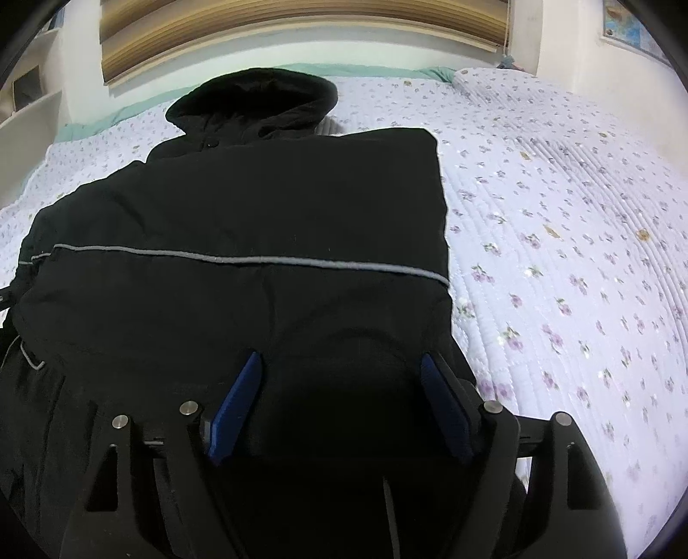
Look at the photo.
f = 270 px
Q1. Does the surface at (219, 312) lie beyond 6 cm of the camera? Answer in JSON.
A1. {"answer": true}

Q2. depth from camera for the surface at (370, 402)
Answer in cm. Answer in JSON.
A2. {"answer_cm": 9.6}

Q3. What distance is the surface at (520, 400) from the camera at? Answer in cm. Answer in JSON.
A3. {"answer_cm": 11.2}

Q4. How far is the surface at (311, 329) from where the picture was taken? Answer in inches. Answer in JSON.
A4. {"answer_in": 4.6}

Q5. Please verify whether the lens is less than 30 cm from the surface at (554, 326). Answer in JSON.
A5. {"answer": true}

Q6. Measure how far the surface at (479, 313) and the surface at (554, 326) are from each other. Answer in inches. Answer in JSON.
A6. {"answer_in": 2.3}

